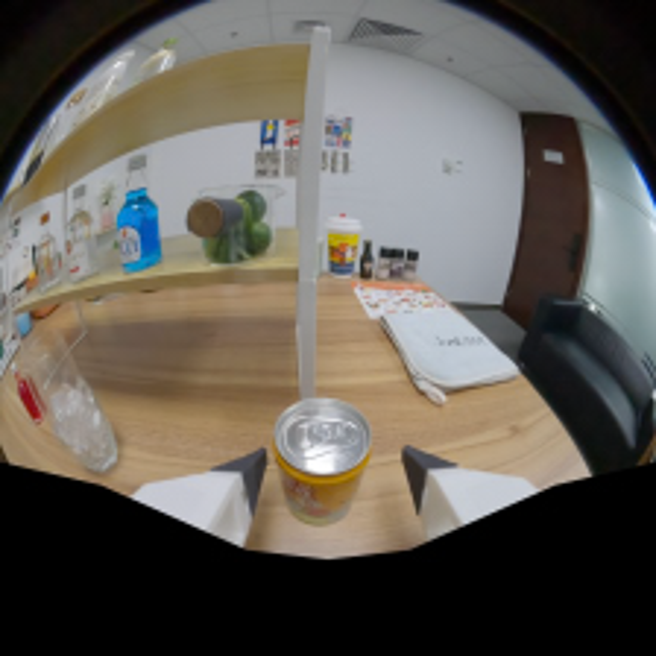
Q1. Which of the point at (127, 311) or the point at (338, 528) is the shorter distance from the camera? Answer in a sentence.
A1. Comparing how far the point at (127, 311) and the point at (338, 528) are from the camera, the nearer is the point at (338, 528).

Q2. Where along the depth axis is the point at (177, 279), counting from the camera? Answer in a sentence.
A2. The distance between the lens and the point at (177, 279) is 6.0 inches.

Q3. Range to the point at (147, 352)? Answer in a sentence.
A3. From the viewpoint of this photo, the point at (147, 352) is 12.7 inches away.

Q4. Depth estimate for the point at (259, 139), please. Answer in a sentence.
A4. The range from the camera to the point at (259, 139) is 56.5 inches.

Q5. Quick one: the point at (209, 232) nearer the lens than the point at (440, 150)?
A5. Yep

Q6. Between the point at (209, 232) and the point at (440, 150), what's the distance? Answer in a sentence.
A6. Going straight from the point at (209, 232) to the point at (440, 150) covers 91.5 inches.

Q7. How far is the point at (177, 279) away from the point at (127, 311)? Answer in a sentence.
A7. The distance of the point at (177, 279) from the point at (127, 311) is about 17.6 inches.

